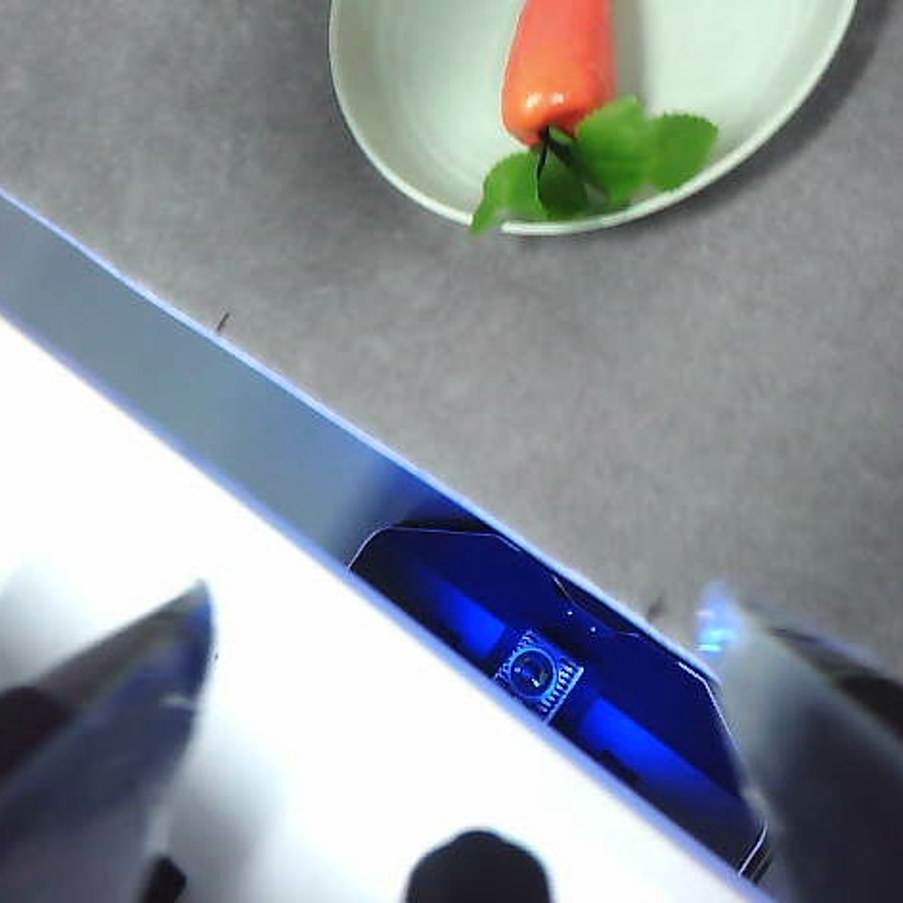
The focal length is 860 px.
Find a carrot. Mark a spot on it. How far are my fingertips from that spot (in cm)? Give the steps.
Where the fingertips would meet: pixel (464, 607), depth ≈ 13.4 cm
Carrot: pixel (561, 56), depth ≈ 31.0 cm
Forward = object depth − fingertip depth = 31.0 − 13.4 = 17.6 cm
Right of the fingertips ≈ 3.5 cm
Down from the fingertips ≈ -16.4 cm
Total distance = √(forward² + right² + down²) = √(17.6² + 3.5² + (-16.4)²) = 24.3 cm
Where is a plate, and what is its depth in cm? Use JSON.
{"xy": [727, 52], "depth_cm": 32.4}
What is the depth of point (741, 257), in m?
0.313
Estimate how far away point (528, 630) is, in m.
0.939
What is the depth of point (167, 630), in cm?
11.2
